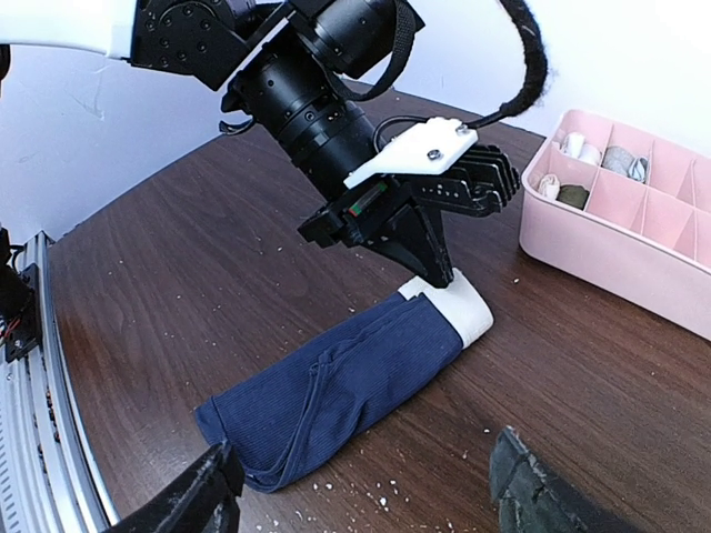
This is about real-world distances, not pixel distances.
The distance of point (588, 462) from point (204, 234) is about 472 millimeters.
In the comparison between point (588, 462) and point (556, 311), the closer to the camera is point (588, 462).
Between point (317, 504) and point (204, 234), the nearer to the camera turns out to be point (317, 504).
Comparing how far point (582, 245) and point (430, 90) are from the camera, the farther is point (430, 90).
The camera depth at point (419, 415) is 267 millimeters.
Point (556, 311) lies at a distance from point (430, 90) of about 502 millimeters.
